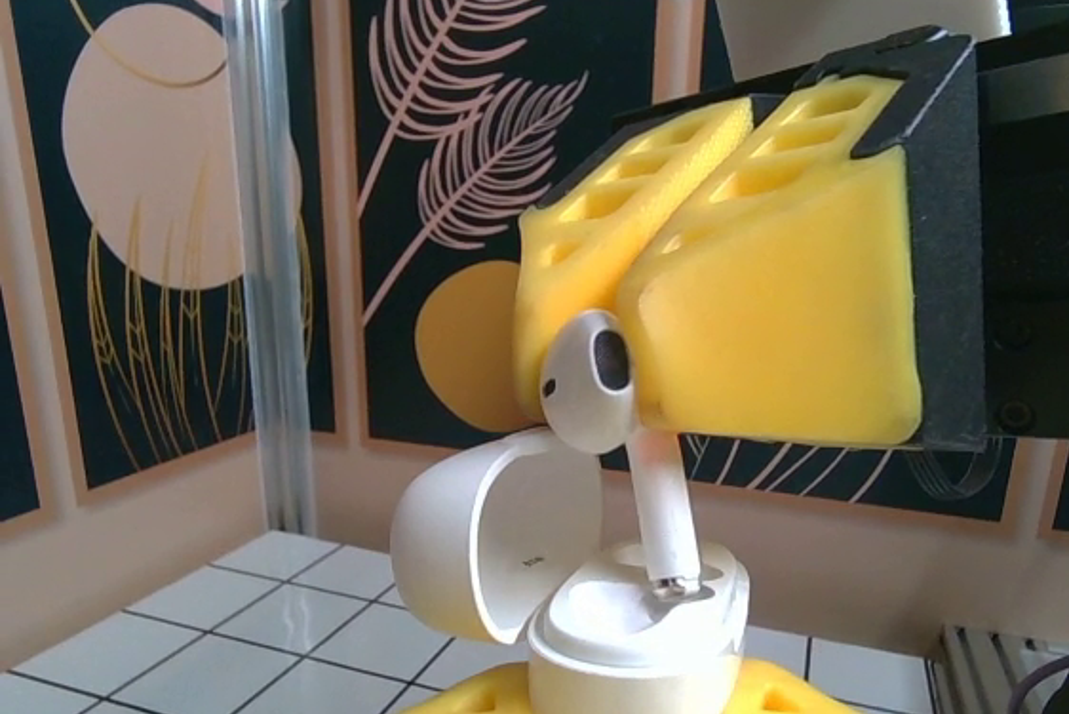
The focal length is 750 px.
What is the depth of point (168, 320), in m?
0.712
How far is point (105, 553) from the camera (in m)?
0.674
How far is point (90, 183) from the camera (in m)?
0.620
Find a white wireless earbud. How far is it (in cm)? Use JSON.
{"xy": [584, 374], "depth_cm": 7.7}
